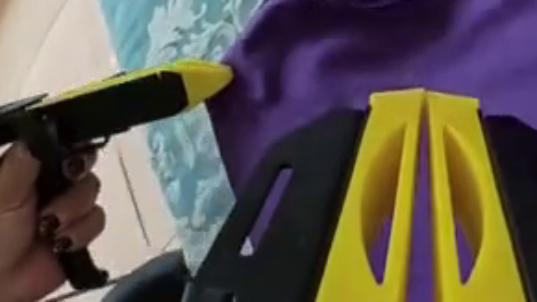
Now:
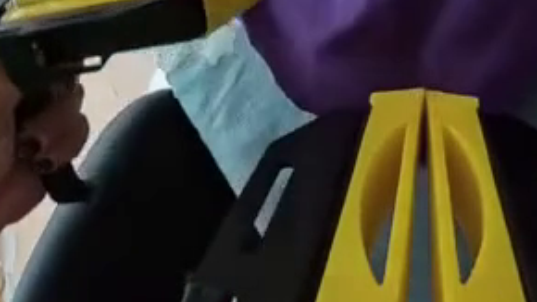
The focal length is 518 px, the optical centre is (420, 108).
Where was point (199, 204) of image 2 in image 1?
out of view
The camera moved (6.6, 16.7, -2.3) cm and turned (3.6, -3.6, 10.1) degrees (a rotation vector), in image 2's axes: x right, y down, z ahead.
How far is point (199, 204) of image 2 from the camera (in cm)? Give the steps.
In image 1: out of view, so can't triangulate
Estimated depth ≈ 30.8 cm
